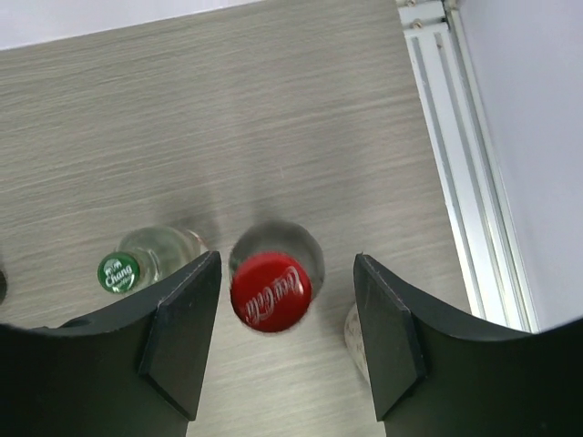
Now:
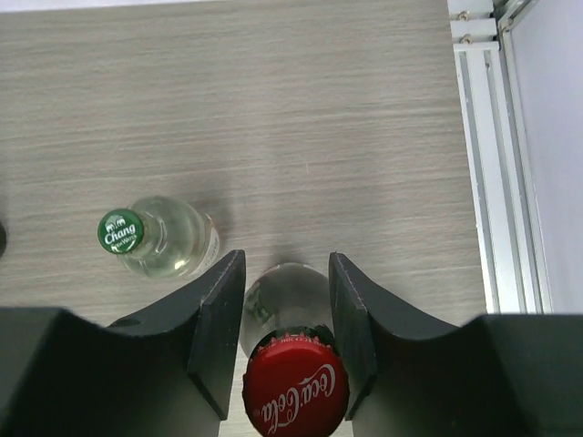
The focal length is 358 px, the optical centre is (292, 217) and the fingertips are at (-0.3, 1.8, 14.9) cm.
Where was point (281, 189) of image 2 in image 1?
[260, 196]
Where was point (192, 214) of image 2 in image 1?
[180, 239]
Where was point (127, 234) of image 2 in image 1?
[125, 275]
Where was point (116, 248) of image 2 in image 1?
[117, 288]
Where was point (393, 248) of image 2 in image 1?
[372, 235]
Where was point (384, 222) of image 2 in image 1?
[361, 212]
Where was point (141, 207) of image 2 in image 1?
[132, 243]
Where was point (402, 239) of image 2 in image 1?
[379, 226]
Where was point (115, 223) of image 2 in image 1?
[112, 266]
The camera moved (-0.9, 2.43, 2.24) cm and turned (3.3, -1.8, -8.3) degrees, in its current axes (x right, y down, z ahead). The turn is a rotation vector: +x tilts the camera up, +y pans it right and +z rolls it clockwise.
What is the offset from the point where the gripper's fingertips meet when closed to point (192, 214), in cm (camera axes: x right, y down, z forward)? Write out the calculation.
Match in image 1: (180, 239)
Lens distortion: small
With the camera's turn undone = (180, 239) rotated by (-3.3, 1.8, 8.3) degrees = (188, 244)
Parallax in y = 244 - 214 = 30 px
Pixels from centre = 244 - 217 = 27 px
Depth = (focal length · move down - pixels from centre · move ahead) / parallax = (358 · 2.43 - 27 · 2.24) / 30 = (869.94 - 60.48) / 30 = 809.46 / 30 = 27.0 cm
Right of the camera = (x - centre x) · depth / focal length = (192 - 292) · 27.0 / 358 = -7.5 cm
Down from the camera = (y - centre y) · depth / focal length = (214 - 217) · 27.0 / 358 = -0.2 cm
Offset = (right, down, depth) - fingertips = (-7.5, -0.2, 27.0) - (-0.3, 1.8, 14.9) = (-7.2, -2.0, 12.1) cm
Between the fingers? no
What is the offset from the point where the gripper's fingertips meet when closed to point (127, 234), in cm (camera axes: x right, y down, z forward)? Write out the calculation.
Match in image 1: (125, 275)
Lens distortion: small
With the camera's turn undone = (125, 275) rotated by (-3.3, 1.8, 8.3) degrees = (129, 271)
Parallax in y = 271 - 234 = 37 px
Pixels from centre = 271 - 217 = 54 px
Depth = (focal length · move down - pixels from centre · move ahead) / parallax = (358 · 2.43 - 54 · 2.24) / 37 = (869.94 - 120.96) / 37 = 748.98 / 37 = 20.2 cm
Right of the camera = (x - centre x) · depth / focal length = (127 - 292) · 20.2 / 358 = -9.3 cm
Down from the camera = (y - centre y) · depth / focal length = (234 - 217) · 20.2 / 358 = 1.0 cm
Offset = (right, down, depth) - fingertips = (-9.3, 1.0, 20.2) - (-0.3, 1.8, 14.9) = (-9.0, -0.8, 5.3) cm
Between the fingers? no
